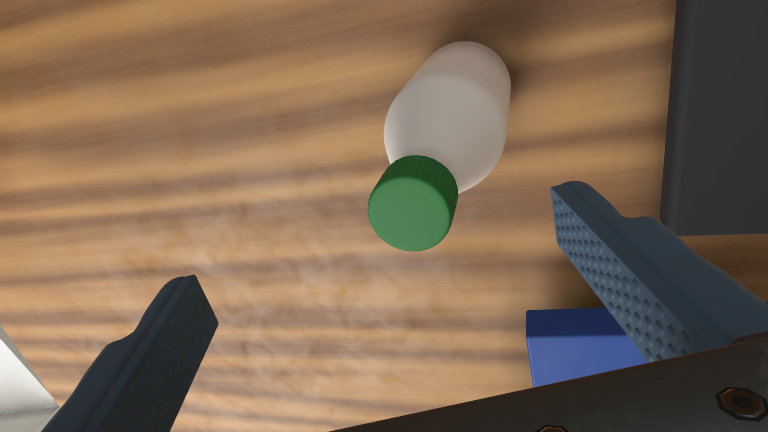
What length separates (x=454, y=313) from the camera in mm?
411

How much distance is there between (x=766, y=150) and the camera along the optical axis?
0.27 meters

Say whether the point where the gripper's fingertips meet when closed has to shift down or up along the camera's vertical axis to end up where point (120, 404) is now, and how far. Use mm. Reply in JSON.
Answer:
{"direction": "down", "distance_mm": 28}

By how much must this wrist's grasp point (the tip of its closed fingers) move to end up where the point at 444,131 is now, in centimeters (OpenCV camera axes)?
(2.7, -4.7, 4.5)

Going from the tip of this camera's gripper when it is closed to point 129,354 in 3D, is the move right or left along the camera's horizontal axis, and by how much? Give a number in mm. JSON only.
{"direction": "left", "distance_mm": 59}

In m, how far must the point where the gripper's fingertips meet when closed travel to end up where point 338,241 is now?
0.26

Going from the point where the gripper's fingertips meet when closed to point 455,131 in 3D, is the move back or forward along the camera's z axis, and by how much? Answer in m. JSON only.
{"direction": "forward", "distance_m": 0.048}

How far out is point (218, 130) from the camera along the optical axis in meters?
0.38

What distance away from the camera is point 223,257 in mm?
447

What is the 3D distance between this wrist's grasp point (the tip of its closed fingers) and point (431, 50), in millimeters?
205

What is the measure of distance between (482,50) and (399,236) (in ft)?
0.53

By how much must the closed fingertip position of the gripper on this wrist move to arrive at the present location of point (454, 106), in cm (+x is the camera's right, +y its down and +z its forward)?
(3.3, -6.0, 5.6)

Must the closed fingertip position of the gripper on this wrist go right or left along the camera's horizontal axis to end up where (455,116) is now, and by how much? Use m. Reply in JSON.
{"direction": "right", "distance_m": 0.033}

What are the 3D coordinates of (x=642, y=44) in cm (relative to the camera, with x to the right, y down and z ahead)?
(15.1, -10.0, 28.4)

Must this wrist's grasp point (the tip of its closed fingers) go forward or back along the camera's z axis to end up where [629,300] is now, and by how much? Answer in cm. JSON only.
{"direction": "back", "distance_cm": 4.9}

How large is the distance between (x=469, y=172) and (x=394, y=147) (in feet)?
0.11

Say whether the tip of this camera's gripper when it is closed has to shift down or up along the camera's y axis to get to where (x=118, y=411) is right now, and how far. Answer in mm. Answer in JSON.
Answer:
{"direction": "down", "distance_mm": 28}

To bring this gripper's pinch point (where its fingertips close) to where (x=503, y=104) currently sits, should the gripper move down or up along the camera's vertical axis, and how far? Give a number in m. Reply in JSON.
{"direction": "up", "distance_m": 0.068}

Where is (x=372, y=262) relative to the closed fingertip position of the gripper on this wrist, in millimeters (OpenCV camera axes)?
(-7, 26, 255)
